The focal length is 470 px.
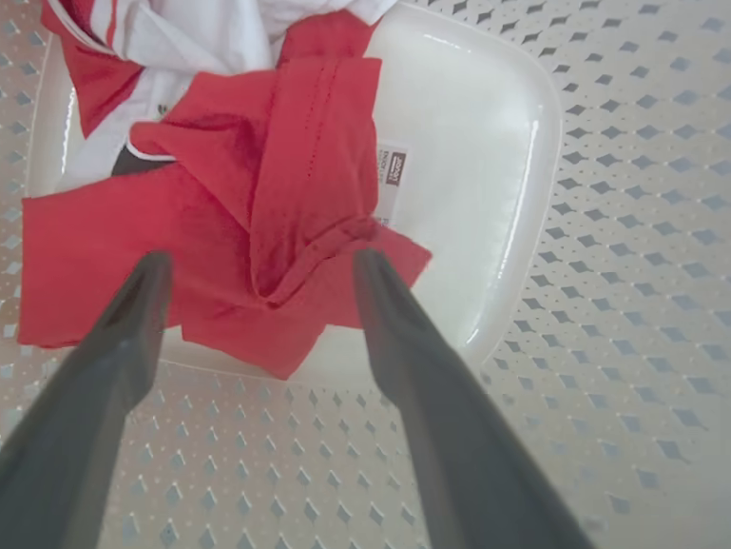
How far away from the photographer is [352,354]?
10.64 inches

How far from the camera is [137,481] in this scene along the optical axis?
175 millimetres

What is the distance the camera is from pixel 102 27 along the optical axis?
5.82 inches

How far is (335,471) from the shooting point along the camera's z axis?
0.218m

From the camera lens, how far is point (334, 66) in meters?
0.182

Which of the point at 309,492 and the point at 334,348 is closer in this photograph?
the point at 309,492

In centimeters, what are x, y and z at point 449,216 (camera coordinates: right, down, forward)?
(4.4, -3.2, 26.5)

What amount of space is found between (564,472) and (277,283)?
0.146 m

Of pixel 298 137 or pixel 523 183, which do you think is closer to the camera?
pixel 298 137

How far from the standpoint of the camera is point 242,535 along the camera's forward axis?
0.173 meters

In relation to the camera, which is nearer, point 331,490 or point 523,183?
point 331,490

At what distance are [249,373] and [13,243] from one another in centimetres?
13.4

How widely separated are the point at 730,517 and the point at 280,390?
0.181m

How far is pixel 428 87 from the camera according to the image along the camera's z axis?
240 millimetres

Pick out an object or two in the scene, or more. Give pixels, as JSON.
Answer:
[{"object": "basket", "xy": [665, 191]}]

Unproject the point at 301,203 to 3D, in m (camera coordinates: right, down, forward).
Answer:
(-0.026, -0.028, 0.187)

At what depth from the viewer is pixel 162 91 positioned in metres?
0.179

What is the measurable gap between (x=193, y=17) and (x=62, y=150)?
0.086m
